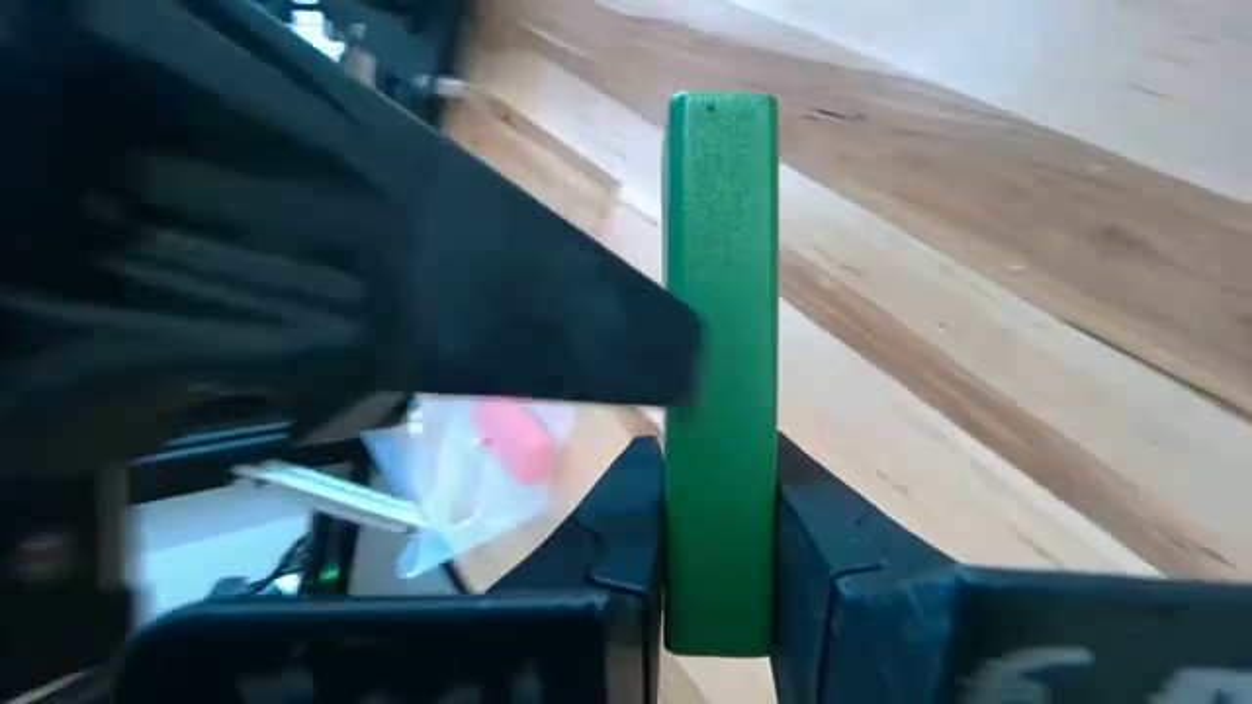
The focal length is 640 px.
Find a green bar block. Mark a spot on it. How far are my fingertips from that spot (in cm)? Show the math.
Where the fingertips would meet: pixel (699, 460), depth ≈ 10.9 cm
Green bar block: pixel (724, 124), depth ≈ 8.3 cm
Forward = object depth - fingertip depth = 8.3 - 10.9 = -2.6 cm
Right of the fingertips ≈ 0.1 cm
Down from the fingertips ≈ -4.8 cm
Straight-line distance = √(forward² + right² + down²) = √((-2.6)² + 0.1² + (-4.8)²) = 5.5 cm
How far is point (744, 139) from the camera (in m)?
0.082
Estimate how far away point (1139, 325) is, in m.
0.168
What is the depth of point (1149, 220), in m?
0.164
